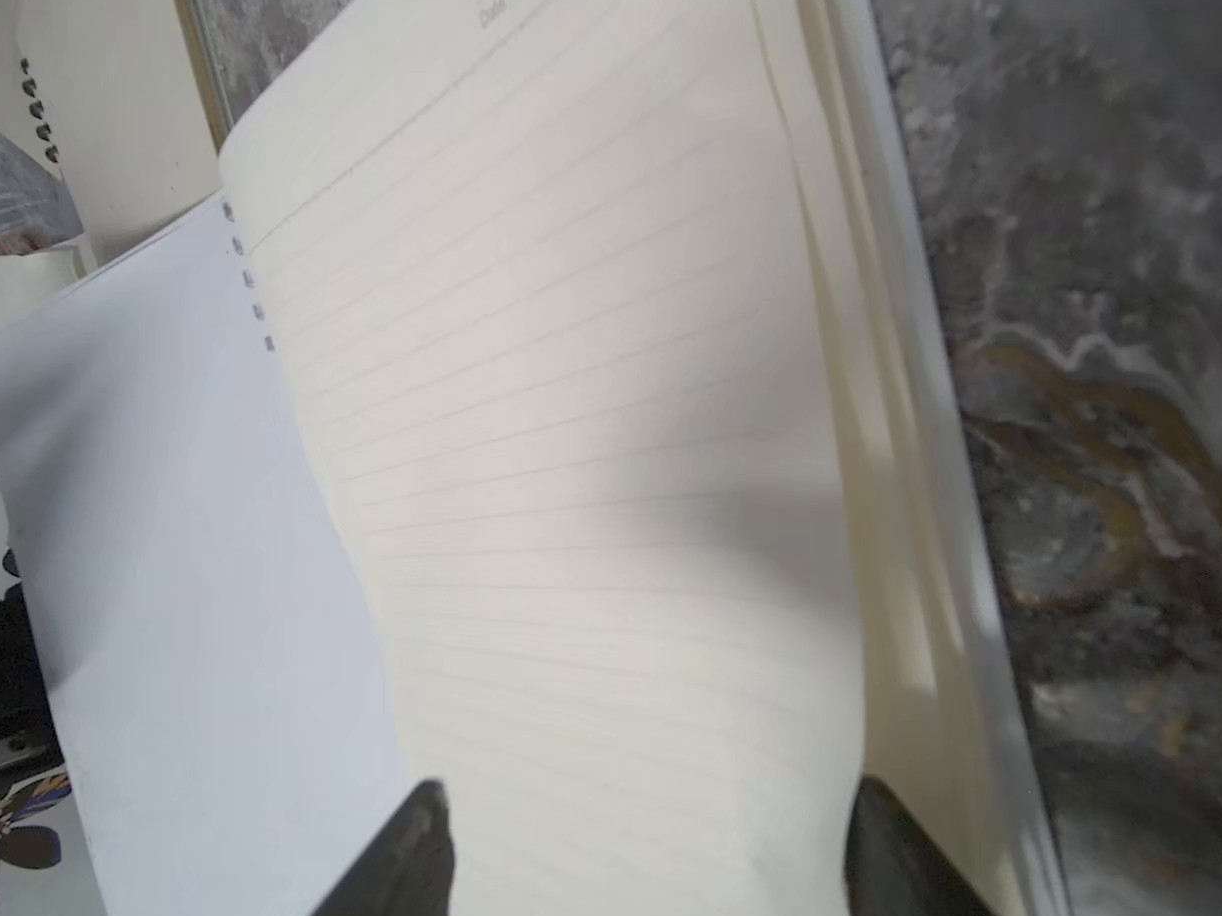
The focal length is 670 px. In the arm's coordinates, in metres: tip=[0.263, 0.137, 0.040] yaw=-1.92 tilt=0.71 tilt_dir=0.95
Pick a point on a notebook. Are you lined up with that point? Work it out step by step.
Notebook: pixel (558, 252)
Spot straight below the gripper: (782, 696)
Offset right in the picture ≈ -0.047 m
Offset up in the picture ≈ 0.071 m
Picture right, in the arm's axes = (cos(yaw), sin(yaw)) = (cos(-1.92), sin(-1.92)) = (-0.342, -0.940)
Picture up, in the arm's axes = (-sin(yaw), cos(yaw)) = (0.940, -0.342)
Move = offset right × picture right + offset up × picture up = -0.047 × (-0.342, -0.940) + 0.071 × (0.940, -0.342) = (0.083, 0.020) m
Goal = tip + move = (0.263, 0.137) + (0.083, 0.020) = (0.346, 0.157) m
Distance to move = √(0.083² + 0.020²) = 0.085 m
Lined up (within 0.02 m)? 0.085 ≥ 0.02, so no
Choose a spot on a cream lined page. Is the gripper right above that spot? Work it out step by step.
Cream lined page: pixel (512, 168)
Spot straight below the gripper: (782, 696)
Offset right in the picture ≈ -0.059 m
Offset up in the picture ≈ 0.085 m
Picture right, in the arm's axes = (cos(yaw), sin(yaw)) = (cos(-1.92), sin(-1.92)) = (-0.342, -0.940)
Picture up, in the arm's axes = (-sin(yaw), cos(yaw)) = (0.940, -0.342)
Move = offset right × picture right + offset up × picture up = -0.059 × (-0.342, -0.940) + 0.085 × (0.940, -0.342) = (0.100, 0.026) m
Goal = tip + move = (0.263, 0.137) + (0.100, 0.026) = (0.363, 0.163) m
Distance to move = √(0.100² + 0.026²) = 0.103 m
Lined up (within 0.02 m)? 0.103 ≥ 0.02, so no
